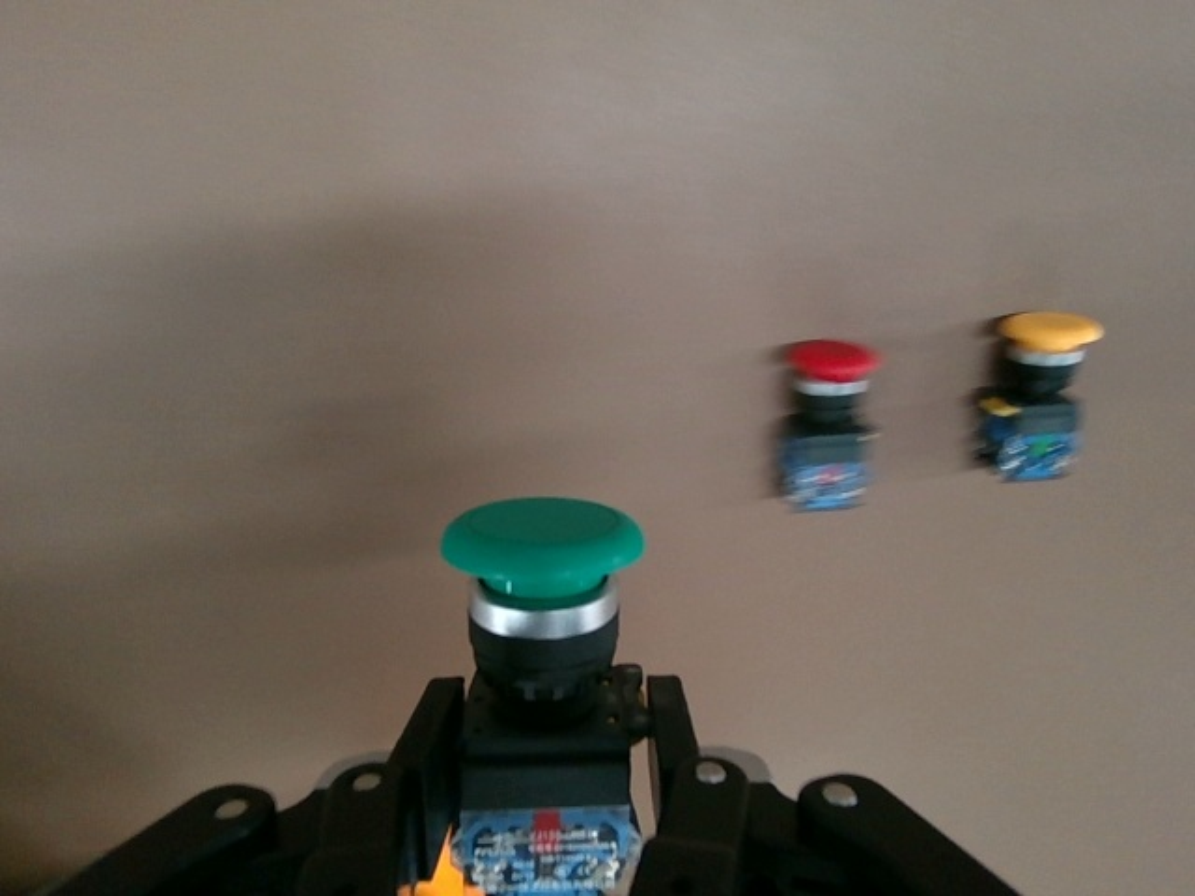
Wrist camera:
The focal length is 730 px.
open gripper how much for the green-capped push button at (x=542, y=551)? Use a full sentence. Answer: The real-world width of the green-capped push button at (x=542, y=551) is close to 3.7 centimetres.
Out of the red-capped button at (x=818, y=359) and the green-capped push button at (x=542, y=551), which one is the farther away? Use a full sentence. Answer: Comparing how far the red-capped button at (x=818, y=359) and the green-capped push button at (x=542, y=551) are from the camera, the farther is the red-capped button.
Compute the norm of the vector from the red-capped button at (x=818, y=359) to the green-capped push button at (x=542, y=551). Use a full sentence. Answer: As the crow flies, the red-capped button at (x=818, y=359) to the green-capped push button at (x=542, y=551) is 23.4 centimetres.
